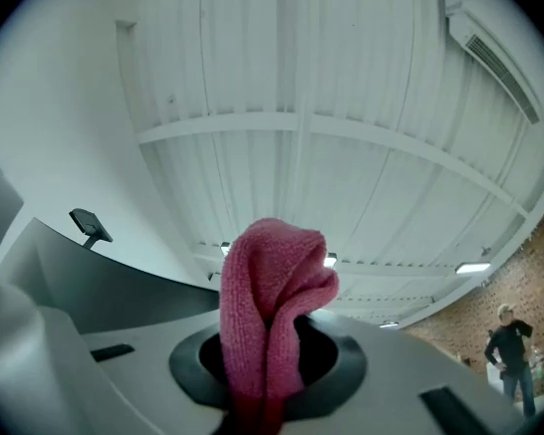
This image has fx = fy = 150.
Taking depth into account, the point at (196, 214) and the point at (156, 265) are 0.77 m apart.
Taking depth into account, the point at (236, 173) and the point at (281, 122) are 0.63 m apart.
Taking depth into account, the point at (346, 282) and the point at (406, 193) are 1.77 m apart.
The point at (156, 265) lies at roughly 1.40 m from the camera.
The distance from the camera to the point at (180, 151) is 1.29 m.
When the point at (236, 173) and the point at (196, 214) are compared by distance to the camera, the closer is the point at (236, 173).
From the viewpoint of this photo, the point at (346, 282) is 2.33 m away.
